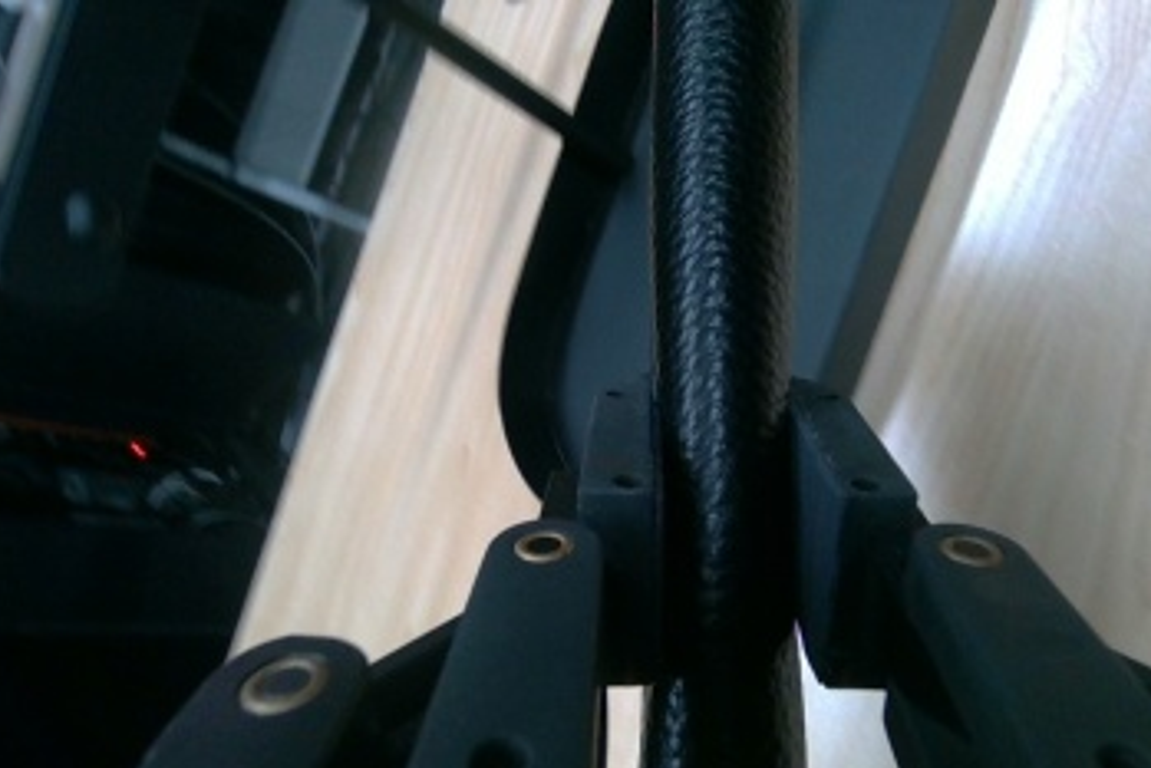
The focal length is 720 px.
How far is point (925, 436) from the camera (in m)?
0.224
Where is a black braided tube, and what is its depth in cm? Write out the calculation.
Location: (723, 199)
Edge pixels: (654, 395), (783, 395)
Size in the image = 783 − 654 = 129 px
Physical size ≈ 1.7 cm
Distance from the camera = focal length × physical size / size in the image = 720 × 1.7 / 129 = 9.5 cm
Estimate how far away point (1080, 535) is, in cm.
19.3
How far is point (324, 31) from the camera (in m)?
1.393
